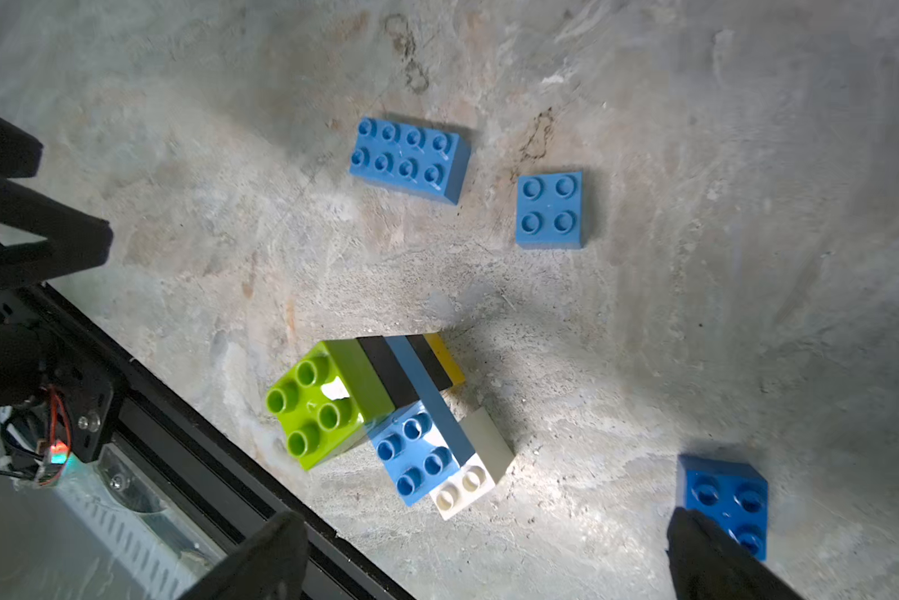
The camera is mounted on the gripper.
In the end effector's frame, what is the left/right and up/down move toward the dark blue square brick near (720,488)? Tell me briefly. Move the gripper 10.3 centimeters right and 4.9 centimeters down.
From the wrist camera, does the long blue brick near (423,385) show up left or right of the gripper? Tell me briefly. Left!
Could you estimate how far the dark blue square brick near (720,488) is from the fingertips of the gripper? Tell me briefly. My estimate: 12.7 centimeters.
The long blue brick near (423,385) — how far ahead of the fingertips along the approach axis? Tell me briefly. The long blue brick near (423,385): 7.5 centimeters.
